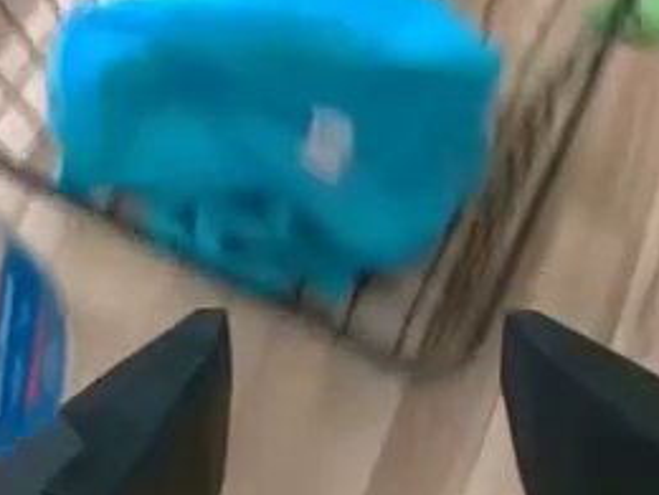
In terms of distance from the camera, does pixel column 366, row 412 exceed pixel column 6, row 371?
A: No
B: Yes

B

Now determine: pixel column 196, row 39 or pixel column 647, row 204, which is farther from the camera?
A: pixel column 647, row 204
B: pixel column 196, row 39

A

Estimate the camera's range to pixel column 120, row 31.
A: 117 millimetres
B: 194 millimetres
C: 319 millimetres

C

